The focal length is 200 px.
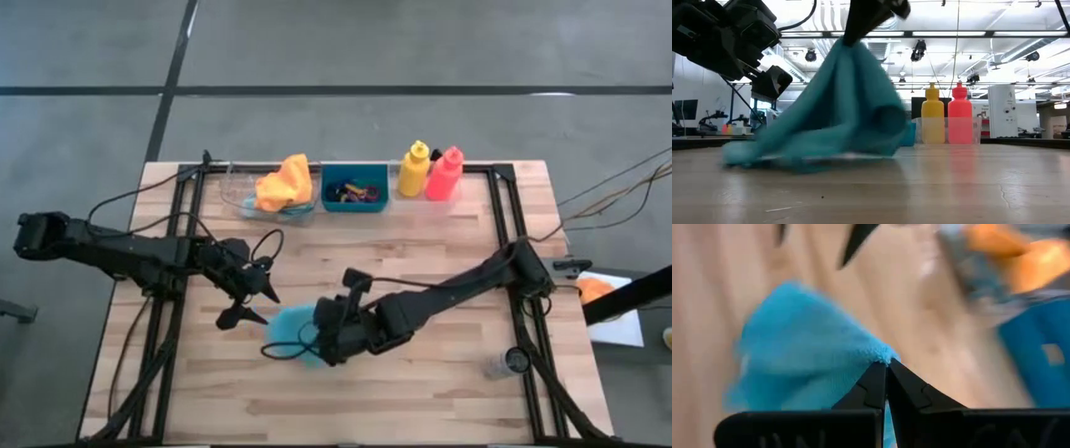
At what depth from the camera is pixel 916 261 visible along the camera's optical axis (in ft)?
1.211

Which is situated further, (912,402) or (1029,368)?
(1029,368)

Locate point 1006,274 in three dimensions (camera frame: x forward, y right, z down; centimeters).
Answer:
(32.0, 21.9, -9.6)

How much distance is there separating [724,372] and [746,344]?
37 millimetres

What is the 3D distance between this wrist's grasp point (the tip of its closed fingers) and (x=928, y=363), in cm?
21.3

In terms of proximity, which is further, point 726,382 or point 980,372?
point 980,372

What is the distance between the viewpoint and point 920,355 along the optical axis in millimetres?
306

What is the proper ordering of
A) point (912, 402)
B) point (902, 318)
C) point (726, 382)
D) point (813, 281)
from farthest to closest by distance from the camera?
point (902, 318) → point (813, 281) → point (726, 382) → point (912, 402)

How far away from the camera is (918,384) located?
74mm

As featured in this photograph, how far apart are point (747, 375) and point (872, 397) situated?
0.210 m

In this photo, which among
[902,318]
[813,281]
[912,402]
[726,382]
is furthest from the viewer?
[902,318]

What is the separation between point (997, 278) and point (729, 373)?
1.289 feet

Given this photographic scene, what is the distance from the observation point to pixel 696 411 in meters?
0.203

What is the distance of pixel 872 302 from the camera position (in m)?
0.311

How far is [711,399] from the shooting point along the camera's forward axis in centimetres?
21.0

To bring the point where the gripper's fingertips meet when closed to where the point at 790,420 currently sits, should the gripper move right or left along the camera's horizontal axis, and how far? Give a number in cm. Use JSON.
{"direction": "left", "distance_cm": 2.5}

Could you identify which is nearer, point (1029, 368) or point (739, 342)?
point (739, 342)

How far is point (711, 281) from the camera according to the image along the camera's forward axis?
24.9 cm

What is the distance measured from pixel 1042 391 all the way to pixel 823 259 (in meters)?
0.407

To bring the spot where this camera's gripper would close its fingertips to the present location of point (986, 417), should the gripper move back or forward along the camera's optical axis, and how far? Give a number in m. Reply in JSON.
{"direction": "back", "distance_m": 0.074}

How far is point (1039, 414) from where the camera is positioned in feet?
0.115

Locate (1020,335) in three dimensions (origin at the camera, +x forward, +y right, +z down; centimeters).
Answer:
(33.4, 25.1, 0.1)

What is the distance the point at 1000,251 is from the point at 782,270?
1.085ft

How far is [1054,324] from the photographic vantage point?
382 millimetres

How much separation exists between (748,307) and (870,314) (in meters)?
0.162

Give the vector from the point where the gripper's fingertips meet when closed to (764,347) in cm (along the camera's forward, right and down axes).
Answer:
(12.1, -13.1, -0.4)

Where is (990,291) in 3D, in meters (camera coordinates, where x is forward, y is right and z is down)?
(0.326, 0.196, -0.071)
